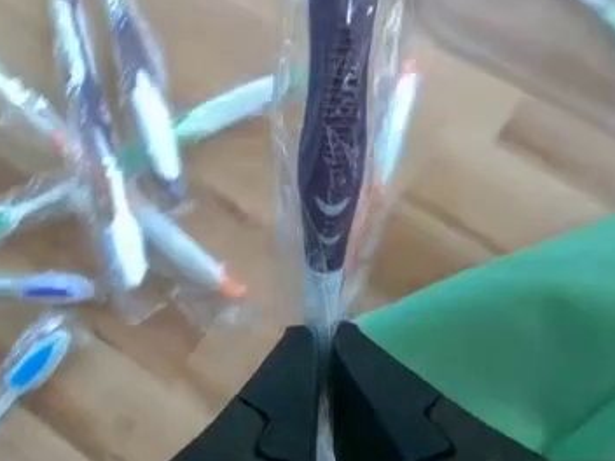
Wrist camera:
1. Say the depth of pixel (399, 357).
23.3cm
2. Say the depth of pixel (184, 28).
28.9cm
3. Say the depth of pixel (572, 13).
28.6cm
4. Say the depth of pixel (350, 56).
8.9cm
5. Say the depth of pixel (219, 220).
26.0cm
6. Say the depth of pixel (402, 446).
6.1cm
